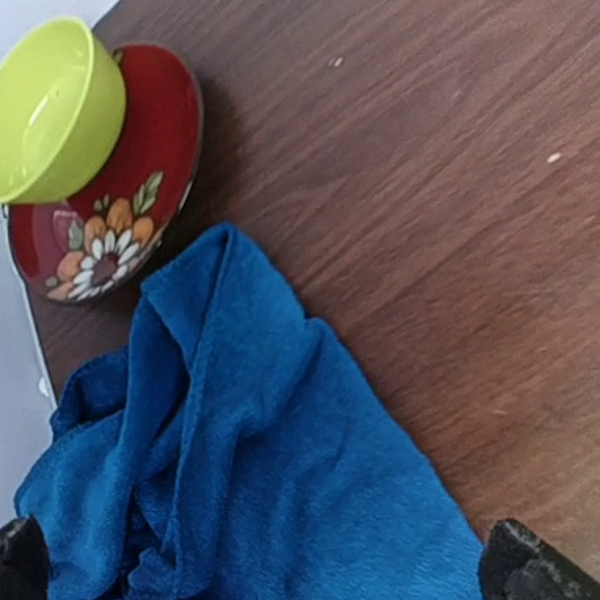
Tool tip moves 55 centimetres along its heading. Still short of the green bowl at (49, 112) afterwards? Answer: No
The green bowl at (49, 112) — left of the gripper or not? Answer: Yes
